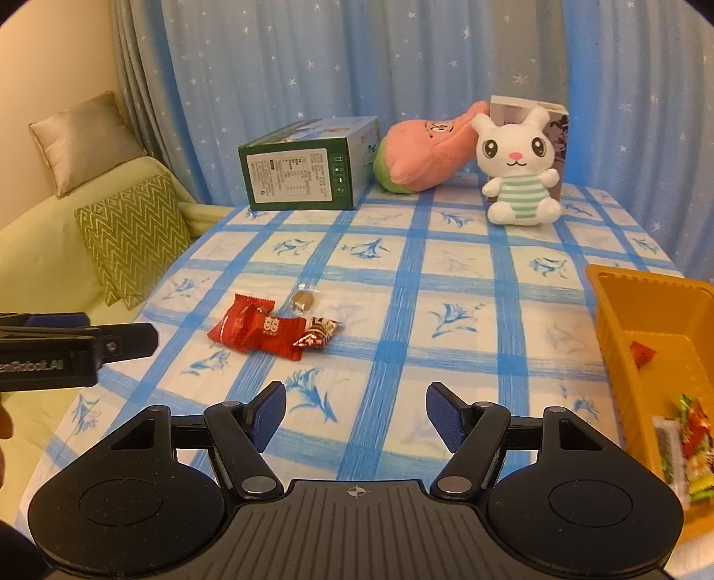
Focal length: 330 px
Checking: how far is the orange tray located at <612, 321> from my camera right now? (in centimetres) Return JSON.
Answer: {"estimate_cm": 22.1}
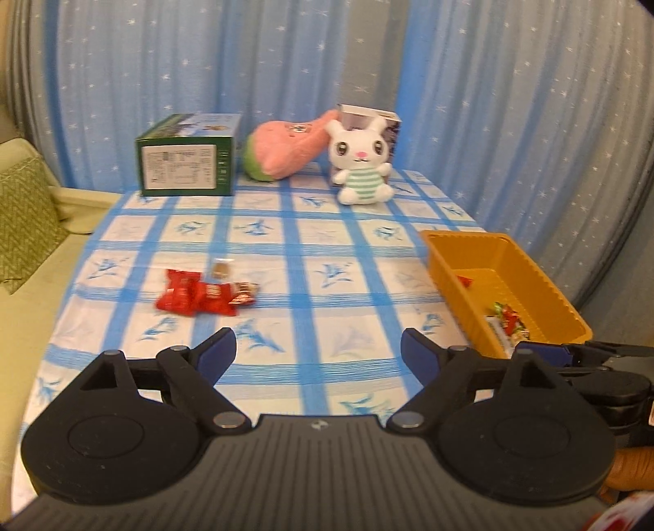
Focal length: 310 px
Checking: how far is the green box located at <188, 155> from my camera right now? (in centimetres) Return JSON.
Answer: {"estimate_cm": 53.9}
